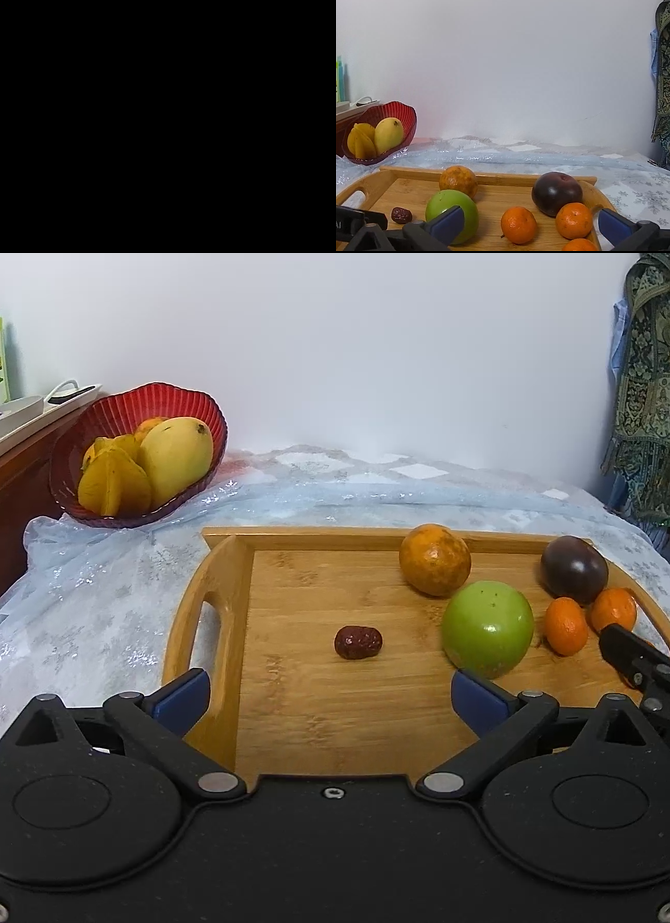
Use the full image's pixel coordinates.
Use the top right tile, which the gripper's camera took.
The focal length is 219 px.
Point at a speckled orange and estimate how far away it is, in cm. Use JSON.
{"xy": [458, 180], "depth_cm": 26.5}
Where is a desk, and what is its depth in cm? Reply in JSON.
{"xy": [645, 191], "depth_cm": 36.1}
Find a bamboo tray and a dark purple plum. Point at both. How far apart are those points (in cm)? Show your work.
Bamboo tray: pixel (510, 192), depth ≈ 32.1 cm
Dark purple plum: pixel (557, 192), depth ≈ 25.7 cm
Offset in the image plane ≈ 6.3 cm
Depth offset = 32.1 - 25.7 = 6.4 cm
Straight-line distance = √(offset in the image plane² + depth offset²) = √(6.3² + 6.4²) = 9.0 cm
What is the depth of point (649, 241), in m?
0.074
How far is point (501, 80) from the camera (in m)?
0.611
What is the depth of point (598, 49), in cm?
57.0
